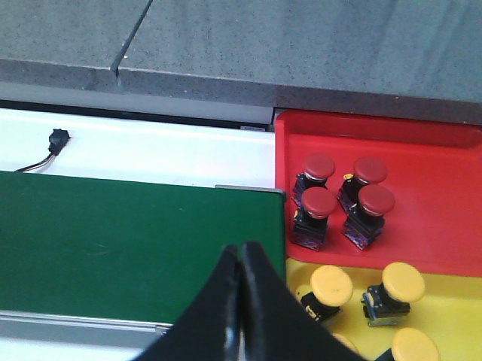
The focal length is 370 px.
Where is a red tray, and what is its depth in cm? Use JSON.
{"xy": [432, 231], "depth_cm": 46.3}
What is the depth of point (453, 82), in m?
0.52
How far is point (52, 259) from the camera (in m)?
0.34
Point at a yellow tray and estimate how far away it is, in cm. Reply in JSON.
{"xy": [447, 313], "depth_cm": 39.5}
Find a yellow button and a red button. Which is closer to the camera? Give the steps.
Yellow button: at (332, 285), depth ~ 33.1 cm
Red button: at (318, 202), depth ~ 39.0 cm
Comparison: 33.1 < 39.0
Answer: yellow button
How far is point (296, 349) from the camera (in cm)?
6.3
